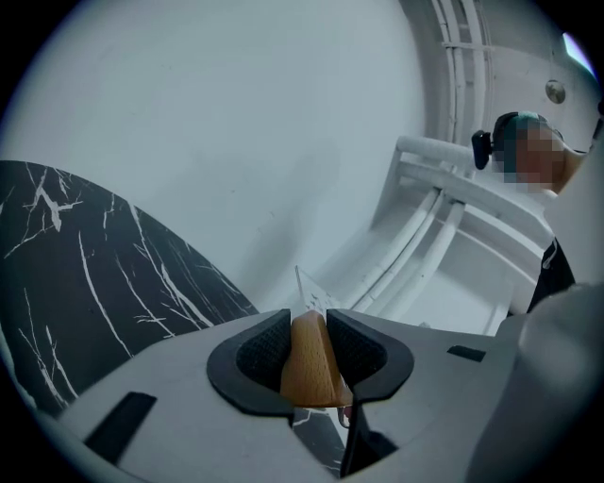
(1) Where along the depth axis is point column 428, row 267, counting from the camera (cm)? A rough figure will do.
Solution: around 55 cm
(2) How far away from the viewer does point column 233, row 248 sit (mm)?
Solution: around 504 mm
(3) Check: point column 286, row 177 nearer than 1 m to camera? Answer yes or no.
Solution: yes
